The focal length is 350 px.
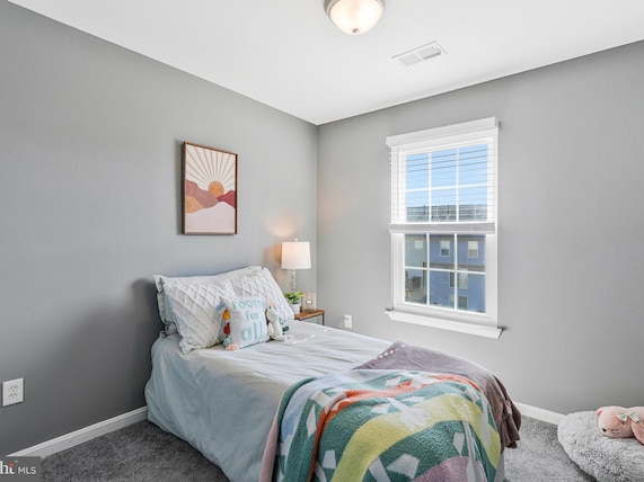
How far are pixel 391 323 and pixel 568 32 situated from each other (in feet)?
8.25

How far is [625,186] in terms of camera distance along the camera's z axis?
2.24m

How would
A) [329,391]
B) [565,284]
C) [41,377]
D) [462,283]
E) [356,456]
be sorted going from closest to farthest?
[356,456] → [329,391] → [41,377] → [565,284] → [462,283]

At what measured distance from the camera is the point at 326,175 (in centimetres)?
381

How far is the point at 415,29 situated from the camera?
211cm

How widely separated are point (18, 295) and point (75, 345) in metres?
0.43

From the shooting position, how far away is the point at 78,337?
217 cm

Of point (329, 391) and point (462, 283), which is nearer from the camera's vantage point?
point (329, 391)

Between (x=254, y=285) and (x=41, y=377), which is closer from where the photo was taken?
(x=41, y=377)

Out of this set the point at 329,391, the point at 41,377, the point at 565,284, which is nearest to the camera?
the point at 329,391

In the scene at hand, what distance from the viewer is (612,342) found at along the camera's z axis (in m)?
2.28

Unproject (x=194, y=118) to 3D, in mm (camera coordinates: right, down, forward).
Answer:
(-1004, -963, 2757)

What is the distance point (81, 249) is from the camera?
2.17 m

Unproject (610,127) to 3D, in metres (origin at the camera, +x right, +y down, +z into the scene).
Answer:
(1.90, -0.74, 2.29)

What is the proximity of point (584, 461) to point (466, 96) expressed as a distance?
8.54ft

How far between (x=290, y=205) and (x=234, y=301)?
1.50 metres

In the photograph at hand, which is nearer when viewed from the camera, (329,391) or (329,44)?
(329,391)

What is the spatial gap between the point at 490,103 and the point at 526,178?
0.68 metres

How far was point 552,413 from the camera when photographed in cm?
248

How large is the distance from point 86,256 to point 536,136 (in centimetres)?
319

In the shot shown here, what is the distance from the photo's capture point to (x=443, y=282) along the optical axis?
10.0 feet

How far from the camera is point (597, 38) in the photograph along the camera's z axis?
2177mm

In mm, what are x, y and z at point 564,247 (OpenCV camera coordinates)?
(1709, 44, 2452)
